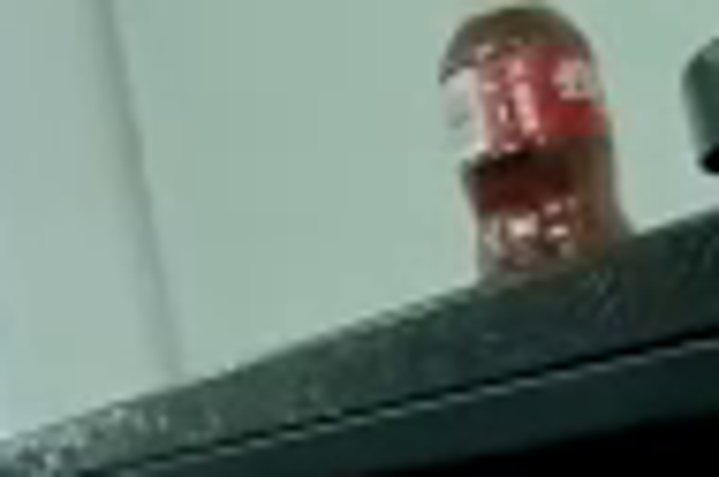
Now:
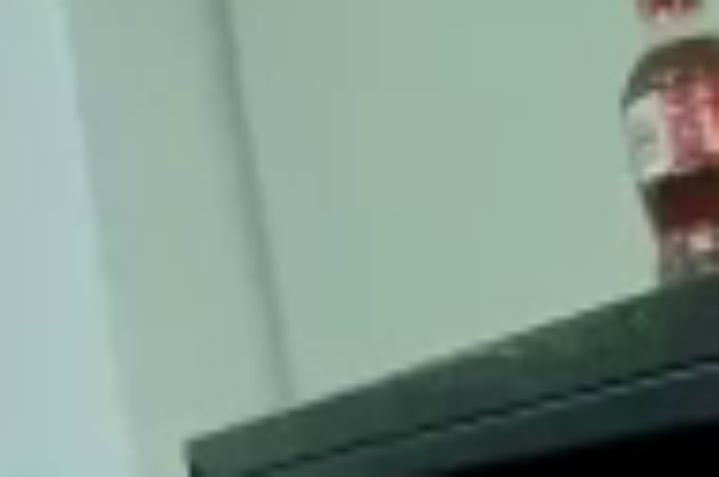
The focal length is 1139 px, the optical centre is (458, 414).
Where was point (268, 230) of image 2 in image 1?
[151, 201]
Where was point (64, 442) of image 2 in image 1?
out of view
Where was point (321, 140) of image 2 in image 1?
[200, 104]
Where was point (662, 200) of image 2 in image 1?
[480, 184]
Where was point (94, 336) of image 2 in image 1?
out of view
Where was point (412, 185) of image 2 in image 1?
[290, 150]
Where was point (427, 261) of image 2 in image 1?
[306, 228]
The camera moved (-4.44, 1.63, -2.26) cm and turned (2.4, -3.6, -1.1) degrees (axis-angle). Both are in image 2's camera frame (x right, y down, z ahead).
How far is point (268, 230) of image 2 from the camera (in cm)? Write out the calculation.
In image 1: (151, 201)
Lens distortion: too large to triangulate
Estimated depth ≈ 134.6 cm
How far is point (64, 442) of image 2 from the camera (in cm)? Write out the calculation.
In image 1: out of view, so can't triangulate
Estimated depth ≈ 133.5 cm
